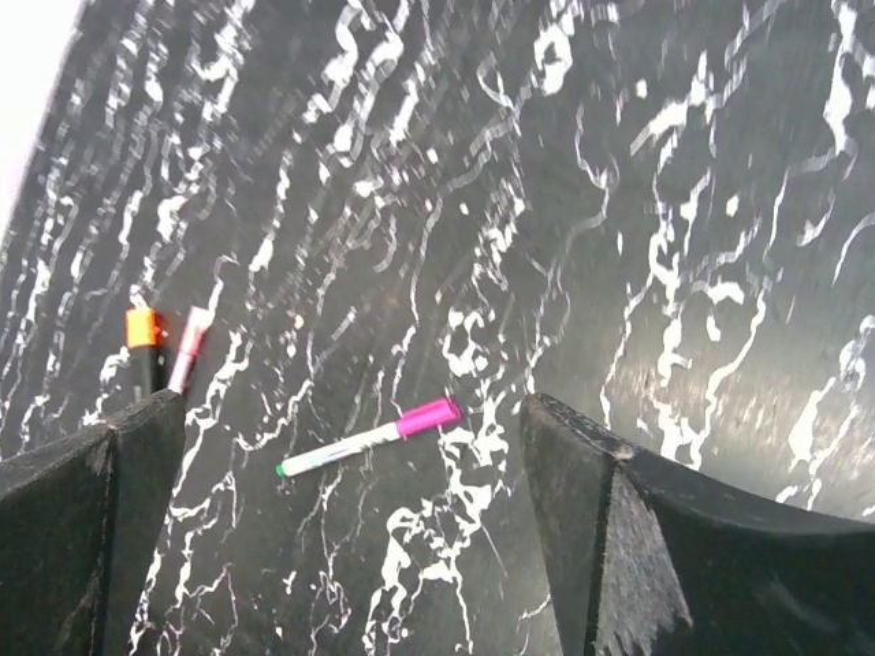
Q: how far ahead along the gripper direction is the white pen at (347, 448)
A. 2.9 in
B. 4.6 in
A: B.
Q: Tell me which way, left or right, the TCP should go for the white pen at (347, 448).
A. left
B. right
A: A.
